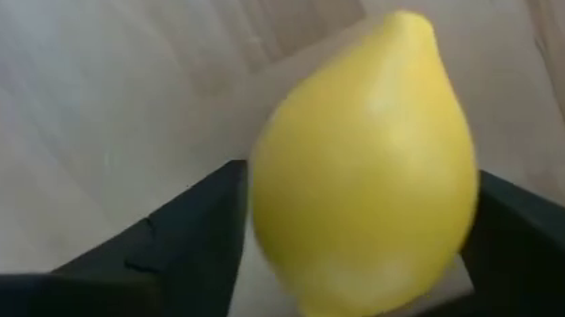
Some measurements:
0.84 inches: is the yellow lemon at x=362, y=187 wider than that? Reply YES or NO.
YES.
